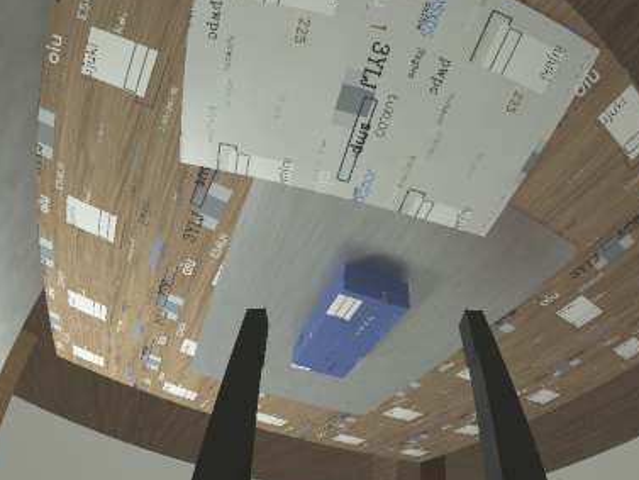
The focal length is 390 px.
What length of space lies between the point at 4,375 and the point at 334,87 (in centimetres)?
270.1

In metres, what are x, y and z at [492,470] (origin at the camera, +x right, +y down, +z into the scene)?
(0.045, 0.059, 0.081)

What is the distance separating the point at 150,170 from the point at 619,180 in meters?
0.449

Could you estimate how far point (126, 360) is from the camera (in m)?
0.624

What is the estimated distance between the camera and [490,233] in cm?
35.8

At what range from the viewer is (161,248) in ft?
1.362

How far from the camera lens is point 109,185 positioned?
1.174ft

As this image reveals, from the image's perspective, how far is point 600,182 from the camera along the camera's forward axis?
300 millimetres

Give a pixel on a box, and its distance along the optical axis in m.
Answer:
(350, 321), 0.416 m

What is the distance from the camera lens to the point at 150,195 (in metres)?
0.365

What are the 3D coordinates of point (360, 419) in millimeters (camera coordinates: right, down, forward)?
(78, 353, 707)

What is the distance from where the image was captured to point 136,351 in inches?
23.43

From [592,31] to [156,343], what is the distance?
0.662 metres

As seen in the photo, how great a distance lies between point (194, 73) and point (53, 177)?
21.3 cm

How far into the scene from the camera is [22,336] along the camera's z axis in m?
2.027
